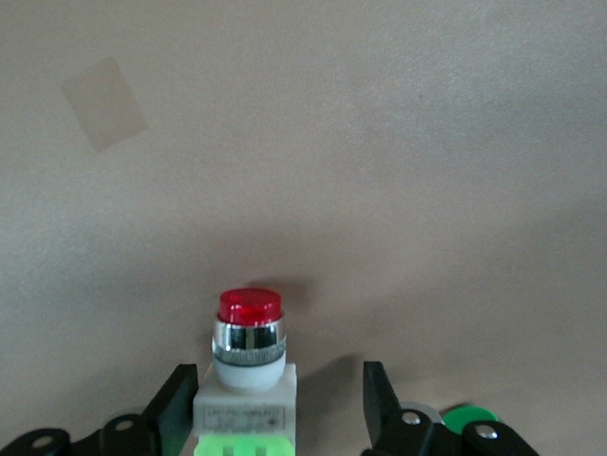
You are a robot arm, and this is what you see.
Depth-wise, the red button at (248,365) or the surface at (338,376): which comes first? The red button at (248,365) is closer.
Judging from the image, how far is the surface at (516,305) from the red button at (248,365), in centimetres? Approximately 11.3 centimetres.
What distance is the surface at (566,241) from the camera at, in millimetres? The surface at (566,241) sits about 159 millimetres away.
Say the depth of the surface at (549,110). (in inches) Approximately 6.0 inches.
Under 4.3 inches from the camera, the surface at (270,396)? No
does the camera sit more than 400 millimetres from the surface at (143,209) No
